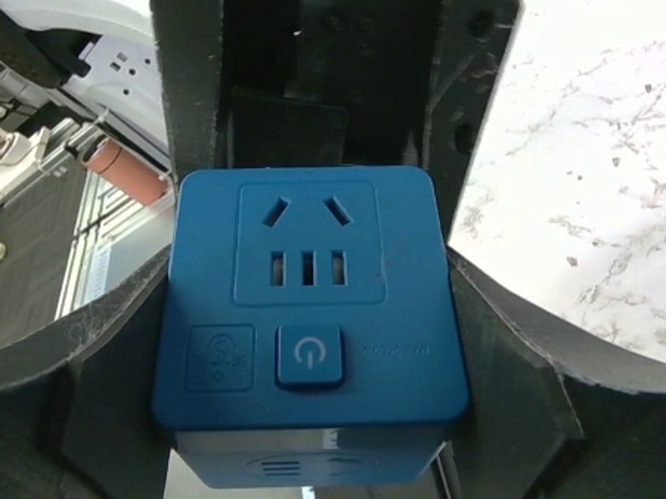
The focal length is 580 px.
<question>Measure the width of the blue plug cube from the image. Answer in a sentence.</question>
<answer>From the image, the width of the blue plug cube is estimated at 57 millimetres.</answer>
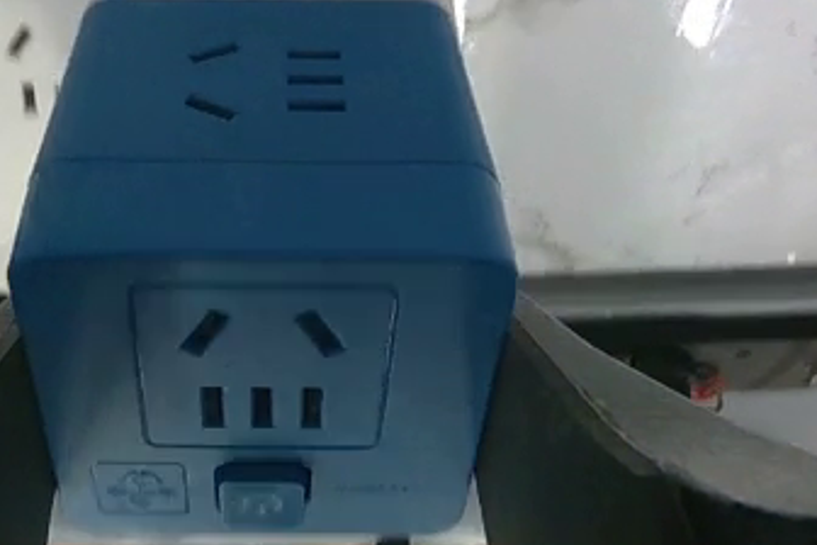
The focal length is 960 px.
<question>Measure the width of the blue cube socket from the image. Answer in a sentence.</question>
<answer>From the image, the width of the blue cube socket is estimated at 57 millimetres.</answer>
